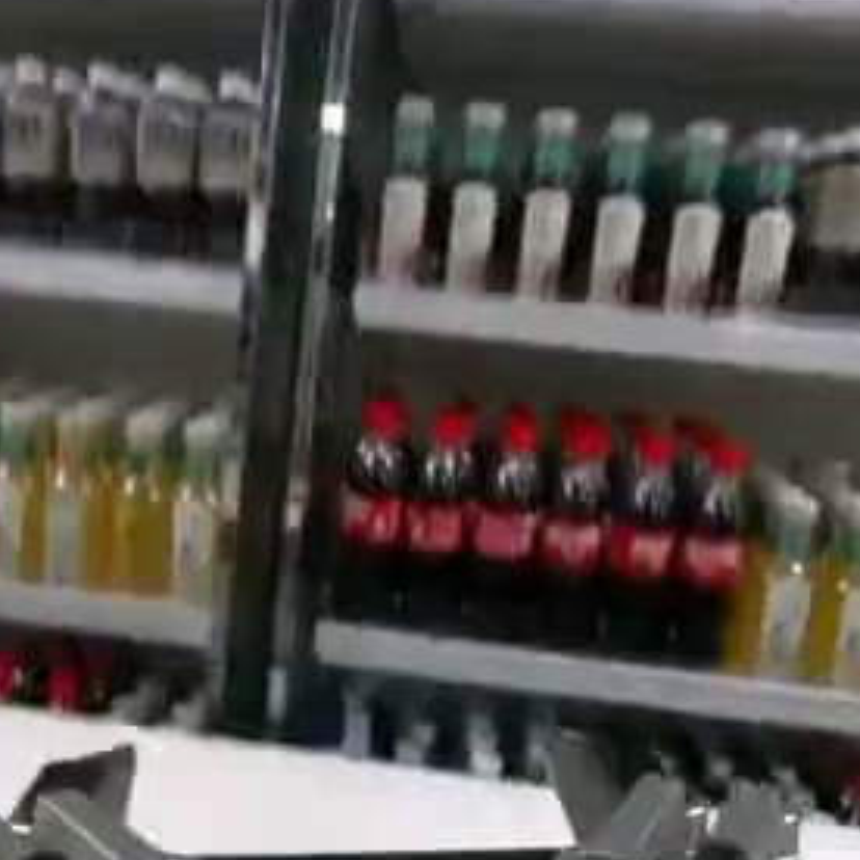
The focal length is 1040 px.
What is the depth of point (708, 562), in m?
1.068
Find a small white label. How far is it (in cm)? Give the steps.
Pixel: (543, 238)
Opposite edges: (538, 297), (549, 192)
Apparent span = √((549 − 538)² + (297 − 192)²) = 106 px
Real span ≈ 10.6 cm
Distance from the camera = focal length × real span / apparent span = 1040 × 10.6 / 106 = 104.0 cm
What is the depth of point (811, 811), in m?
1.119
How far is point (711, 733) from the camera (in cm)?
127.0
